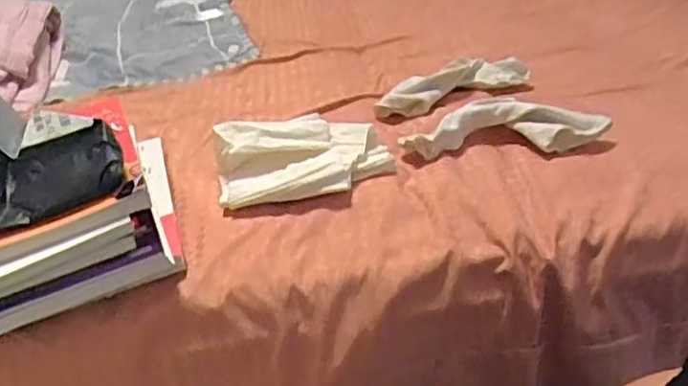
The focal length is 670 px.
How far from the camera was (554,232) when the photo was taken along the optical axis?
54.7 cm

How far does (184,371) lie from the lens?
0.55m

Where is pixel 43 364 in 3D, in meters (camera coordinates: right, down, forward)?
(-0.240, 0.137, 0.531)

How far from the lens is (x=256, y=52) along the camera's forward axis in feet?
3.40

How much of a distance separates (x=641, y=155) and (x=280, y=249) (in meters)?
0.34

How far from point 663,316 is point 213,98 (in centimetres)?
57.2

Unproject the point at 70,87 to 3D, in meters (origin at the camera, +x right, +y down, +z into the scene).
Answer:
(-0.419, -0.161, 1.017)

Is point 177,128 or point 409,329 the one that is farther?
point 177,128

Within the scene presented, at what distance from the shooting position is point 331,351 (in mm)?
540

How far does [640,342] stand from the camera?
0.56 meters

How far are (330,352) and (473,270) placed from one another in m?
0.13

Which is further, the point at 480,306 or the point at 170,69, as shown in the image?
the point at 170,69

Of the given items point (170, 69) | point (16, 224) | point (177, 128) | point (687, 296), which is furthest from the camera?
point (170, 69)

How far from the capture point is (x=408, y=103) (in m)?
0.75

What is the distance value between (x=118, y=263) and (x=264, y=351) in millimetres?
136

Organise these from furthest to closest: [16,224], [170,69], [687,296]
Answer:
[170,69] > [687,296] > [16,224]

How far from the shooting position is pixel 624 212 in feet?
1.82

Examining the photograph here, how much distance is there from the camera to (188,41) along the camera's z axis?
44.64 inches

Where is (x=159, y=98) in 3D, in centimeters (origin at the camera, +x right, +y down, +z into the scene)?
(-24.1, -12.4, 86.7)

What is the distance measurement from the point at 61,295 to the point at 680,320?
505mm

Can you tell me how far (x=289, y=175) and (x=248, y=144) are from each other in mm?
53

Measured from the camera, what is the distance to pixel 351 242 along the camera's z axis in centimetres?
55.5

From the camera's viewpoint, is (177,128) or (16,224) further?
(177,128)
